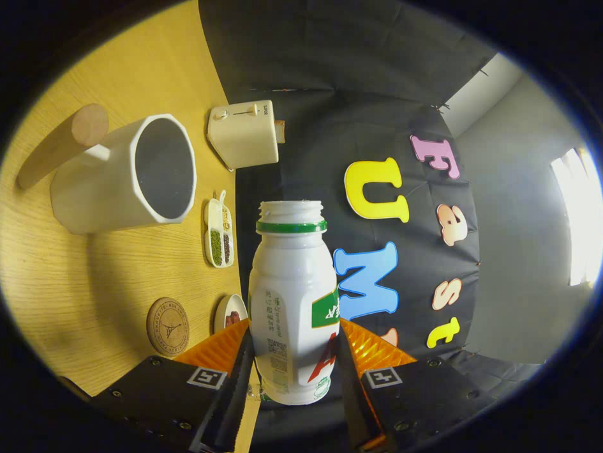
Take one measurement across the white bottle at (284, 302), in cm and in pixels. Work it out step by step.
Physical span ≈ 4.8 cm
Opposite edges: (248, 305), (339, 299)
Apparent span = √((339 - 248)² + (305 - 299)²) = 91 px
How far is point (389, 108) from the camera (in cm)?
83.8
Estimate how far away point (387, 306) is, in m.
0.825
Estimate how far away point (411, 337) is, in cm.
83.0
